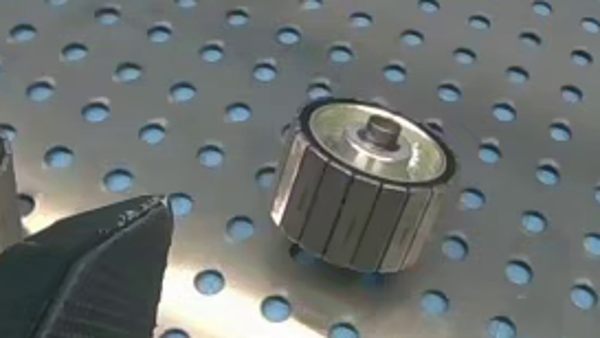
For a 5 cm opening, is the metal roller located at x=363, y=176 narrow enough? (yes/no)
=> Yes.
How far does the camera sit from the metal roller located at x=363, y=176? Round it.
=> 18 cm.
